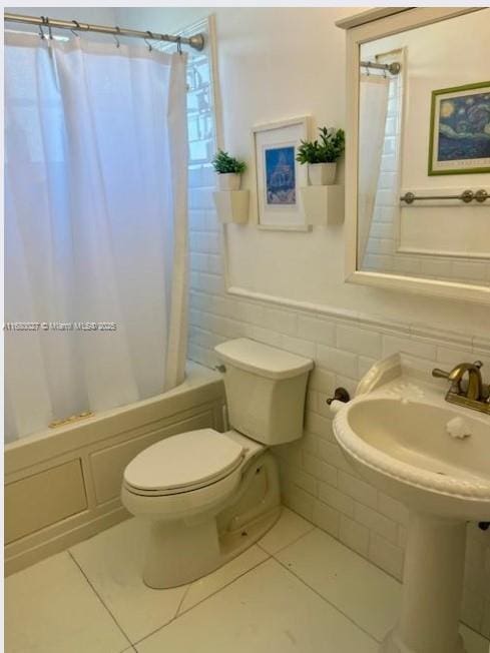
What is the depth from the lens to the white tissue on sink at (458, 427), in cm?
127.5
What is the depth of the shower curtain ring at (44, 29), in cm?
164.1
